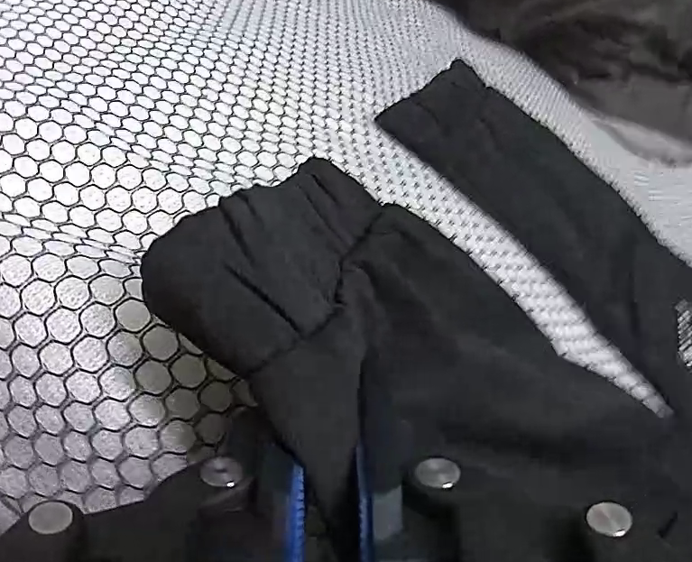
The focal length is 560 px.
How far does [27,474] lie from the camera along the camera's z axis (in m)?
0.114

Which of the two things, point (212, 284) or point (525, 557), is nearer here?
point (525, 557)

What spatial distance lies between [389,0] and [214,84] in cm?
30.9

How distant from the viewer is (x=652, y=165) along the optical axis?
591mm

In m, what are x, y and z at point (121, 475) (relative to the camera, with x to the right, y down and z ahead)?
(-0.056, 0.050, 0.125)

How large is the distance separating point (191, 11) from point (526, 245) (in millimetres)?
234

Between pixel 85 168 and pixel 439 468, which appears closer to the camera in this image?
pixel 439 468

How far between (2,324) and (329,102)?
221 millimetres

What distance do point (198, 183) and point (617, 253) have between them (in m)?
0.275

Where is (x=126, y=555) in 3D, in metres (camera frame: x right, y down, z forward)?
(-0.030, 0.039, 0.066)

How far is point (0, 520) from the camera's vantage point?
0.104 m

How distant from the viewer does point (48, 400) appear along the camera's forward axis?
0.404 feet

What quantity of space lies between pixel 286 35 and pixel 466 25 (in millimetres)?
301

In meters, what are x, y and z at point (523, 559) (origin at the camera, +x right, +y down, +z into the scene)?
(0.024, 0.038, 0.066)

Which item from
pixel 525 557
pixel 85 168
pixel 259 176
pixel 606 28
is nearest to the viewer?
pixel 525 557

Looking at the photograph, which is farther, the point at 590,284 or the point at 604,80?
the point at 604,80

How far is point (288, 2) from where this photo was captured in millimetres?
364

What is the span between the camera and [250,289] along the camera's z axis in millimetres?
137

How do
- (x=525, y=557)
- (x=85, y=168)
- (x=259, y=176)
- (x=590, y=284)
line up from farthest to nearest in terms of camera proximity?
(x=590, y=284) → (x=259, y=176) → (x=85, y=168) → (x=525, y=557)

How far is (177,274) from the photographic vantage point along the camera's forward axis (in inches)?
5.22

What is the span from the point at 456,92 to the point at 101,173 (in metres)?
0.263

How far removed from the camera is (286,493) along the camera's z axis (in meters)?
0.085

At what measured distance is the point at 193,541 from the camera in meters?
0.071
